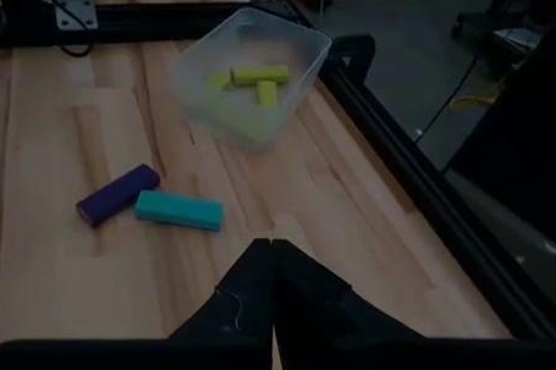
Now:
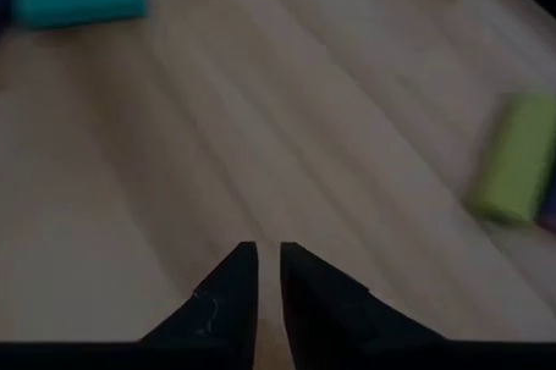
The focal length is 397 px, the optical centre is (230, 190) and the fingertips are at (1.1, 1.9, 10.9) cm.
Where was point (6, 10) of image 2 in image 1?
[129, 202]
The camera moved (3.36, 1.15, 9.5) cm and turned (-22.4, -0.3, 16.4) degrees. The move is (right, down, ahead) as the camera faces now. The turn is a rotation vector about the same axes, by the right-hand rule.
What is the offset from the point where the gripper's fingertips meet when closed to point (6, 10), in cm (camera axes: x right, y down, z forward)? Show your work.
Match in image 1: (129, 202)
Lens distortion: small
Without the rotation = (129, 202) rotated by (22.4, 0.3, -16.4) degrees = (111, 73)
Disparity in x = 111 - 6 = 105 px
Pixels from centre = 111 - 230 = -119 px
Depth = (focal length * move right - pixels from centre * move ahead) / disparity = (397 * 3.36 - (-119) * 9.5) / 105 = (1333.92 - (-1130.5)) / 105 = 2464.42 / 105 = 23.5 cm
Right of the camera ~ -13.5 cm
Down from the camera ~ -10.8 cm
Offset = (right, down, depth) - fingertips = (-13.5, -10.8, 23.5) - (1.1, 1.9, 10.9) = (-14.6, -12.7, 12.6) cm
If I closed now, would that point be between the fingertips? no
